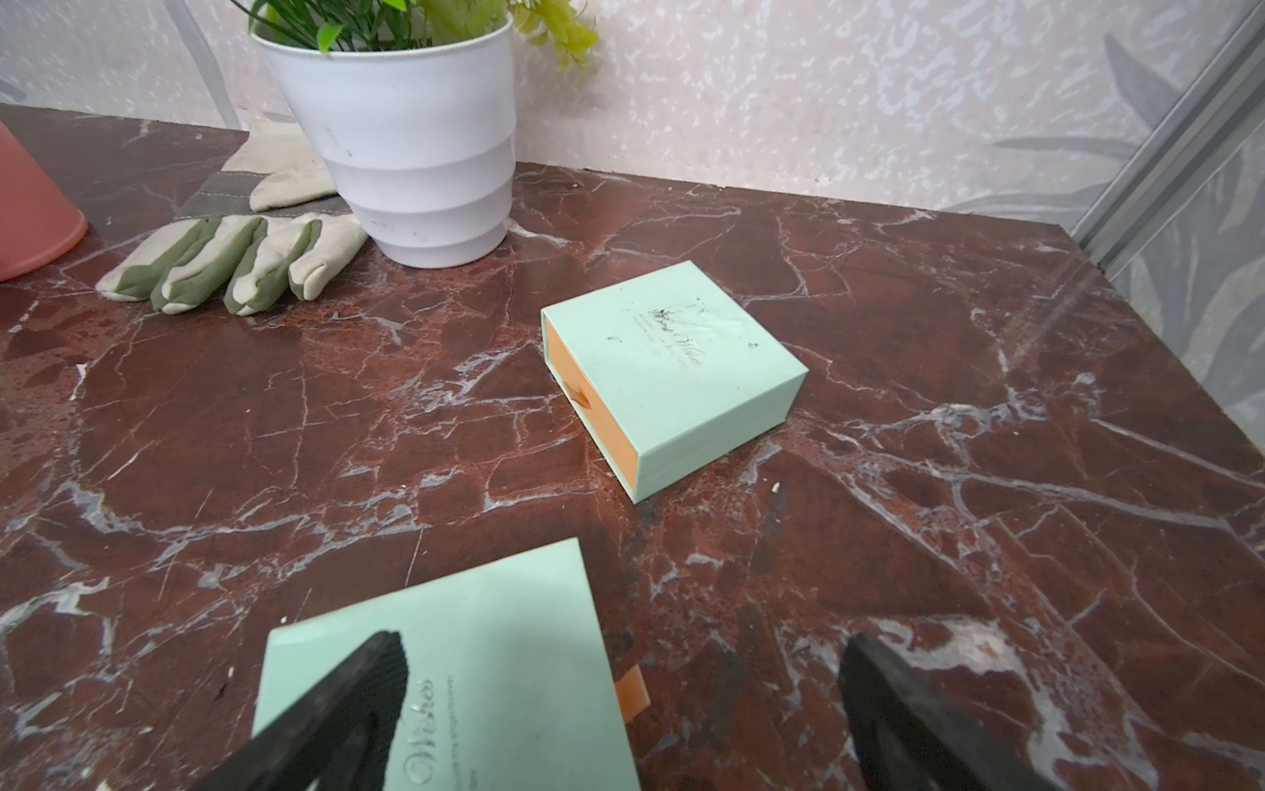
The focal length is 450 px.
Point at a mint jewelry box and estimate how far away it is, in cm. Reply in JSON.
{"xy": [678, 380], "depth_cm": 19.3}
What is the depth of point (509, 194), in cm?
29.9
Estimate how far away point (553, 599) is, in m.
0.14
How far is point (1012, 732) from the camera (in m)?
0.15
